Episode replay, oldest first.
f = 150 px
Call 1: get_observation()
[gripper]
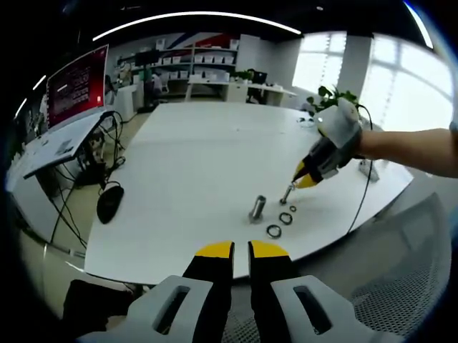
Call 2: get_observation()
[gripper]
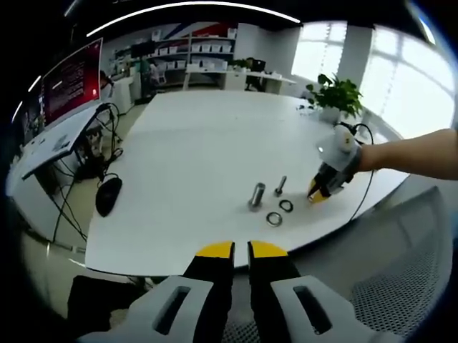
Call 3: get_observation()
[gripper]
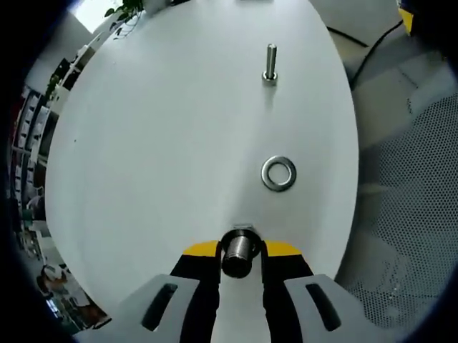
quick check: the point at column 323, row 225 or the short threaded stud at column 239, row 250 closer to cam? the short threaded stud at column 239, row 250
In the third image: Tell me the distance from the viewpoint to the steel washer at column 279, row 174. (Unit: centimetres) 15.7 centimetres
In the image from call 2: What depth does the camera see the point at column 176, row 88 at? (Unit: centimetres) 363.5 centimetres
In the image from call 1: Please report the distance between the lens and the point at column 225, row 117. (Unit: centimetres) 84.7 centimetres
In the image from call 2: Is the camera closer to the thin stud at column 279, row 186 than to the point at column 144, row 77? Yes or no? yes
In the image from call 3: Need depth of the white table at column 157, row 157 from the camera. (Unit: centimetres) 17.5 centimetres
